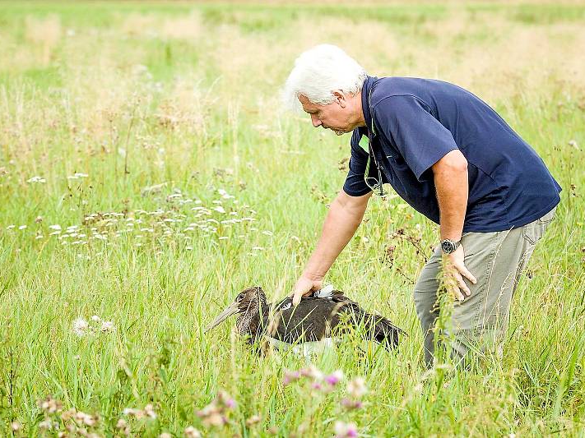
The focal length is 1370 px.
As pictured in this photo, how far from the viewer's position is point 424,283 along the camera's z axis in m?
6.90

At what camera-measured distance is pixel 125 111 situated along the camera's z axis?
44.8ft

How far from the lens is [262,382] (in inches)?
222

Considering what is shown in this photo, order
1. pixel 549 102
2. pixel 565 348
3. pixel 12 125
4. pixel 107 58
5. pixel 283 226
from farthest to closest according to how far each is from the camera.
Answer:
pixel 107 58 → pixel 549 102 → pixel 12 125 → pixel 283 226 → pixel 565 348

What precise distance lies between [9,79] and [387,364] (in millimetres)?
12509

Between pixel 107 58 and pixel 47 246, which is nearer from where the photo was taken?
pixel 47 246

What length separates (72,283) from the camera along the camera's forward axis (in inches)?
324

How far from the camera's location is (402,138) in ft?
19.2

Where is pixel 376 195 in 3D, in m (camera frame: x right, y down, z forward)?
(0.63, -0.18, 10.25)

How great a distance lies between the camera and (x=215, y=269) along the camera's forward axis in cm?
883

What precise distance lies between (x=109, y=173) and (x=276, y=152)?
1791mm

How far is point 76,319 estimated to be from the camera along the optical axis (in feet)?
24.4

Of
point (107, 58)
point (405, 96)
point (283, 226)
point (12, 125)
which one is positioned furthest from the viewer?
point (107, 58)

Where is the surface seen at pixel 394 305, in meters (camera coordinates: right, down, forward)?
(0.60, 0.51, 8.10)

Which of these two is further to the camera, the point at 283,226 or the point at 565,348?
the point at 283,226

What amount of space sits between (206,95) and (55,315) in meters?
6.62

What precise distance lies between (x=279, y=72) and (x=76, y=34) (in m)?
16.7

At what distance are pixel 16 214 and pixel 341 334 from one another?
5157mm

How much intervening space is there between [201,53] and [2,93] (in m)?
18.4

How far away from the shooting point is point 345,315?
212 inches

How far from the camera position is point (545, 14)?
58608 millimetres

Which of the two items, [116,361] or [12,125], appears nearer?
[116,361]

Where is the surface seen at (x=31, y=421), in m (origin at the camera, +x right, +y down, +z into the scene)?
(-1.02, 0.79, 5.36)
